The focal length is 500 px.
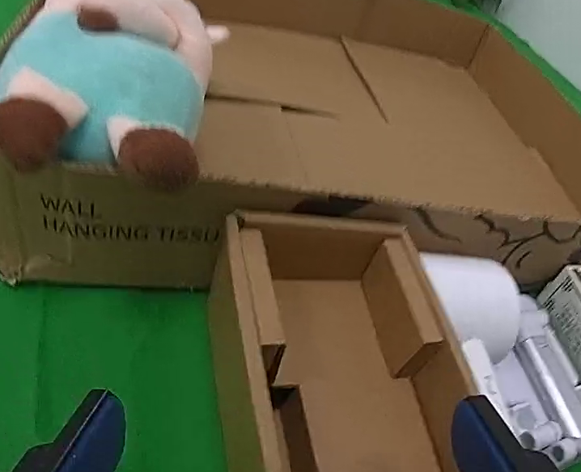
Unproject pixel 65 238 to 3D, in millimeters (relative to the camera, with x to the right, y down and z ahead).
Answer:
(-86, 1, 177)

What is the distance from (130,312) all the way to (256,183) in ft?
0.263

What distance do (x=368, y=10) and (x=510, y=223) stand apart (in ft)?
1.089

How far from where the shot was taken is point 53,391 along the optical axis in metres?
0.166

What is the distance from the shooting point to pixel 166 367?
18.9 cm

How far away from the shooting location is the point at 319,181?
1.003 feet

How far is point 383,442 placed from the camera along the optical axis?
6.51 inches

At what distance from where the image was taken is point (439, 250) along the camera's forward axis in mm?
227

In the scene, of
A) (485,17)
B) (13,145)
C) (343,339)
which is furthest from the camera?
(485,17)

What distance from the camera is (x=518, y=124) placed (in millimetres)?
460

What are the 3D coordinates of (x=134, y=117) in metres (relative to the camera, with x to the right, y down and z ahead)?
(-0.053, -0.041, 0.160)

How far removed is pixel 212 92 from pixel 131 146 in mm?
205

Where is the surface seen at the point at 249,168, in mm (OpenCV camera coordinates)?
(-24, -40, 294)

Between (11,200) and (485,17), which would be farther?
(485,17)

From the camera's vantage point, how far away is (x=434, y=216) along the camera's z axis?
0.679ft

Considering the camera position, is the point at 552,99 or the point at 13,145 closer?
the point at 13,145

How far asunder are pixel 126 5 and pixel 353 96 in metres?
0.251

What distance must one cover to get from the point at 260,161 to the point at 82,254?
0.143 m

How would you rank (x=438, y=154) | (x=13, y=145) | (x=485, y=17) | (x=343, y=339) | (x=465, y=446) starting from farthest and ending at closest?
(x=485, y=17) → (x=438, y=154) → (x=343, y=339) → (x=13, y=145) → (x=465, y=446)

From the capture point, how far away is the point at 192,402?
0.181 m

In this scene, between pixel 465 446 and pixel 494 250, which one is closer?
pixel 465 446

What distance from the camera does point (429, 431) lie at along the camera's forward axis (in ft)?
0.567
